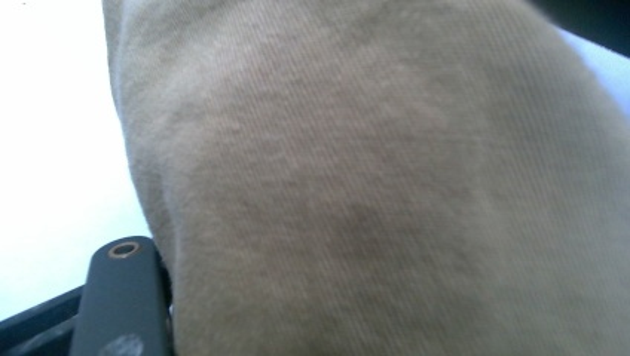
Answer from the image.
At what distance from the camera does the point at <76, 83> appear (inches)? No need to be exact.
8 inches
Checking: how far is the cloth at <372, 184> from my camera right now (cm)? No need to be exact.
5 centimetres
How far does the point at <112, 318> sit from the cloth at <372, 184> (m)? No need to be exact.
0.05 metres
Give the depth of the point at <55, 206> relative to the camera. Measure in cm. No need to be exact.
16 centimetres
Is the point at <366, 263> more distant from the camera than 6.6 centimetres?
No
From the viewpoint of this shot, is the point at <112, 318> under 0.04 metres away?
No
